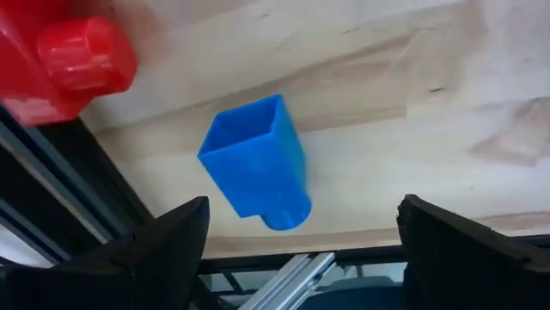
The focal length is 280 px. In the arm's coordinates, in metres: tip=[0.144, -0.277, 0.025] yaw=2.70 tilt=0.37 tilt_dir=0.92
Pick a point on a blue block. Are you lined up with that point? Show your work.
Blue block: pixel (256, 161)
Where the gripper would land: (303, 186)
Offset right in the image ≈ -0.018 m
Offset up in the image ≈ 0.016 m
Image right, in the arm's axes = (cos(yaw), sin(yaw)) = (cos(2.70), sin(2.70)) = (-0.904, 0.427)
Image up, in the arm's axes = (-sin(yaw), cos(yaw)) = (-0.427, -0.904)
Move = offset right × image right + offset up × image up = -0.018 × (-0.904, 0.427) + 0.016 × (-0.427, -0.904) = (0.009, -0.022) m
Goal = tip + move = (0.144, -0.277) + (0.009, -0.022) = (0.153, -0.299) m
Distance to move = √(0.009² + (-0.022)²) = 0.024 m
Lined up (within 0.02 m)? 0.024 ≥ 0.02, so no
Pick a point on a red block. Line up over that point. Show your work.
Red block: pixel (64, 64)
Where the gripper would land: (303, 186)
Offset right in the image ≈ -0.081 m
Offset up in the image ≈ 0.050 m
Image right, in the arm's axes = (cos(yaw), sin(yaw)) = (cos(2.70), sin(2.70)) = (-0.904, 0.427)
Image up, in the arm's axes = (-sin(yaw), cos(yaw)) = (-0.427, -0.904)
Move = offset right × image right + offset up × image up = -0.081 × (-0.904, 0.427) + 0.050 × (-0.427, -0.904) = (0.052, -0.080) m
Goal = tip + move = (0.144, -0.277) + (0.052, -0.080) = (0.196, -0.357) m
Distance to move = √(0.052² + (-0.080)²) = 0.095 m
Lined up already (within 0.02 m)? 0.095 ≥ 0.02, so no
